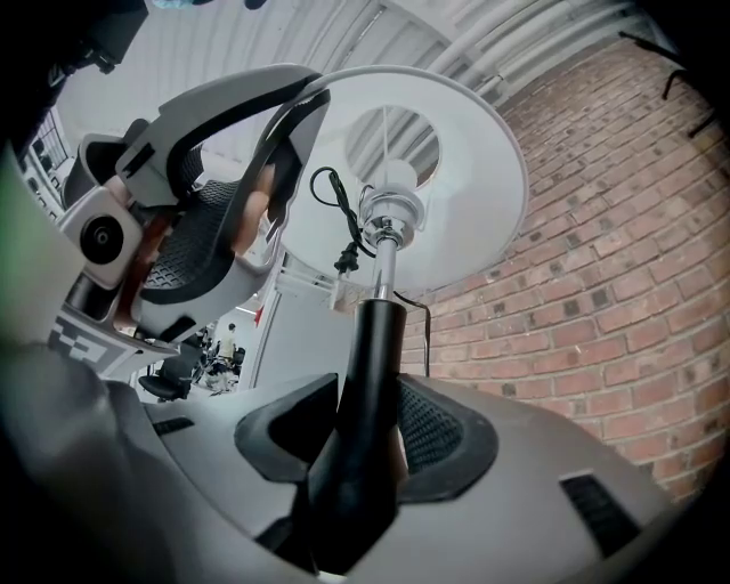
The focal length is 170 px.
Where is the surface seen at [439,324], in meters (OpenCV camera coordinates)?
(0.285, 0.134, 0.632)

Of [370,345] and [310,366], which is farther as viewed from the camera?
[310,366]

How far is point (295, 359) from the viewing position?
2.575 feet

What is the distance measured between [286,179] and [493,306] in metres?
0.601

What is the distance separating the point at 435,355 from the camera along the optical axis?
0.597 metres

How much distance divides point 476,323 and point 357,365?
55.0cm

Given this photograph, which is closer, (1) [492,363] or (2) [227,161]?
(1) [492,363]

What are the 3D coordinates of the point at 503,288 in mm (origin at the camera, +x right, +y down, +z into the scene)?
(428, -7, 455)

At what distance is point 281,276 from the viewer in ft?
4.818

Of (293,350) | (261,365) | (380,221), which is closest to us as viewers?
(380,221)

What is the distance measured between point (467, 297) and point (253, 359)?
938mm

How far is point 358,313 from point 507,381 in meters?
0.514

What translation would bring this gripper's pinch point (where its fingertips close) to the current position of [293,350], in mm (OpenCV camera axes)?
(-355, 250, 688)

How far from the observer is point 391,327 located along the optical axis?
10.1 cm

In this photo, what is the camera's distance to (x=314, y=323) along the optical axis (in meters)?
0.896

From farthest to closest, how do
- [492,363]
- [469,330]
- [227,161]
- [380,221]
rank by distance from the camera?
[227,161] → [469,330] → [492,363] → [380,221]

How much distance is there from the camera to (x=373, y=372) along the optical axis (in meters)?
0.095

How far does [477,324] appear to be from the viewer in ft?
1.634

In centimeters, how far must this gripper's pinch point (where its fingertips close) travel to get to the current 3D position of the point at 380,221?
10.2

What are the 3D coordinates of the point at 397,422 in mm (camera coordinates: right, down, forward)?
(20, 84, 92)

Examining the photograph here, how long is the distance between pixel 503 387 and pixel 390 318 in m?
0.505

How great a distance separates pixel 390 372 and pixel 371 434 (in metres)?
0.039

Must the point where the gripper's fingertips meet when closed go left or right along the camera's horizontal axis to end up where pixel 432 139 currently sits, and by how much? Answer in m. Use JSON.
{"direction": "right", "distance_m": 0.439}

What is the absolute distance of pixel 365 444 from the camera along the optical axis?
81 mm

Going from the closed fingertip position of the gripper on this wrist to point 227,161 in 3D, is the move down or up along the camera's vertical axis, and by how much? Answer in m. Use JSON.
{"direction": "up", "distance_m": 1.508}

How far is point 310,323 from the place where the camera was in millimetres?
887

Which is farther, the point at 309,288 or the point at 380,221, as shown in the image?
the point at 309,288
